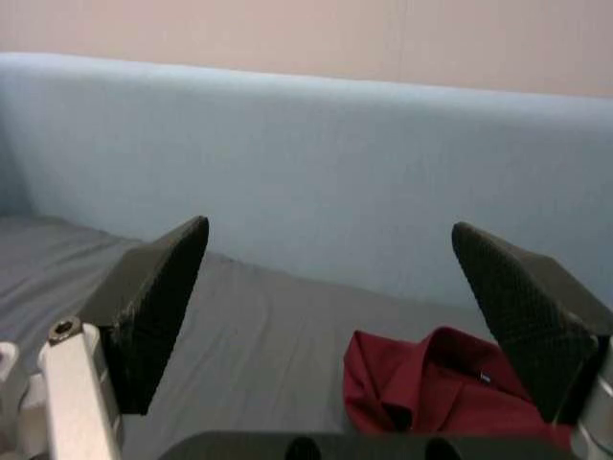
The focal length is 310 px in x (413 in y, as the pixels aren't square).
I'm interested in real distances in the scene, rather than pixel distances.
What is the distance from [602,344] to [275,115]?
2.192 ft

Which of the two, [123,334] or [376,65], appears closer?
[123,334]

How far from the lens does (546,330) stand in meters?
0.080

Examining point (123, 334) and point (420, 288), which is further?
point (420, 288)

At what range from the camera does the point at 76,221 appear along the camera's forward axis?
83.3cm

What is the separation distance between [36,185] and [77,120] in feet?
0.653

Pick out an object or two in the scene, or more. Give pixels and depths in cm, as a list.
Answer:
- shirt (441,383): 38.5 cm

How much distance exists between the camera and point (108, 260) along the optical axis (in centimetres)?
65.2

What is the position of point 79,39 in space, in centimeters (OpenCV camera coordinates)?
(-65.2, -42.3, 89.7)

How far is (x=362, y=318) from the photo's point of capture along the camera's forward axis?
1.892ft

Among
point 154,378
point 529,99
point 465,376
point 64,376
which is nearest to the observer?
point 64,376

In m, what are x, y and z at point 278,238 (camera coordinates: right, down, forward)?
(-0.058, 0.009, 0.719)

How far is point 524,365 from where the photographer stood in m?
0.088

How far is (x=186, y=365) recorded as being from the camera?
17.56 inches

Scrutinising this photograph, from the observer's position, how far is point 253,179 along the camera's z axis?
2.346ft

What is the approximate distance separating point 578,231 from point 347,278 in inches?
18.14

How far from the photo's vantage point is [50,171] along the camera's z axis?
0.832 m

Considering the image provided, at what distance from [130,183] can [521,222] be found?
0.897m
